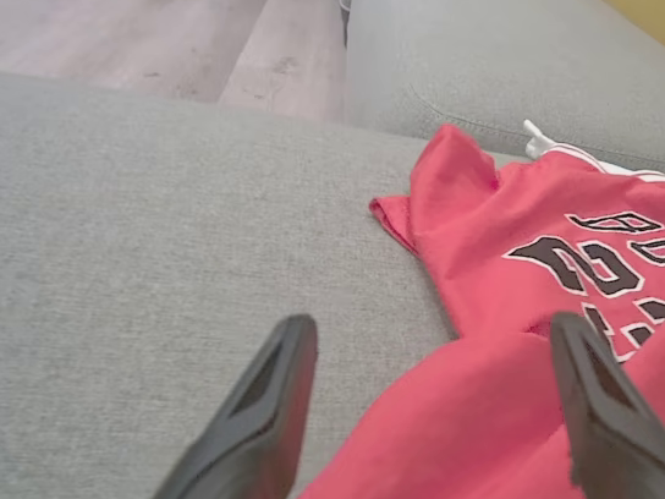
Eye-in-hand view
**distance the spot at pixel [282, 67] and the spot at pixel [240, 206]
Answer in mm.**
They're about 1321 millimetres apart.

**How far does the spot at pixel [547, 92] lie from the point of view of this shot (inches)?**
I'd say 25.0 inches.

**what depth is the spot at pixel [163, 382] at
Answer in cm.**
Looks like 20.8 centimetres.

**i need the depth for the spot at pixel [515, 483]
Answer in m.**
About 0.170 metres.

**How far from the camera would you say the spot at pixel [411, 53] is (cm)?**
71.0 centimetres, roughly.

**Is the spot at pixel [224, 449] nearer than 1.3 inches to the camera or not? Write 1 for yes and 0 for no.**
0

